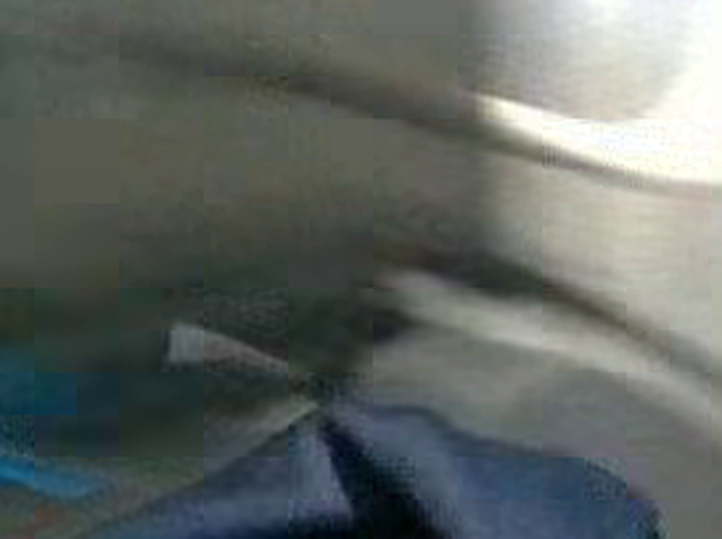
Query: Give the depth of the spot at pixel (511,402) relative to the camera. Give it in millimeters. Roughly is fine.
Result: About 301 millimetres
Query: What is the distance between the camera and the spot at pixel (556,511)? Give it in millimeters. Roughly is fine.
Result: About 92 millimetres
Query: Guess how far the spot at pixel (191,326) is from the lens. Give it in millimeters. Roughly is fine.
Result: About 309 millimetres
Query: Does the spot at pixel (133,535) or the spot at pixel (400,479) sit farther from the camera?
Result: The spot at pixel (133,535)
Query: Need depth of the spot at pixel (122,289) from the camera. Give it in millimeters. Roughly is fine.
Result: About 300 millimetres
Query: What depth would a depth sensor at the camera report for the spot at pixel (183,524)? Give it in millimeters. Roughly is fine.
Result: About 119 millimetres
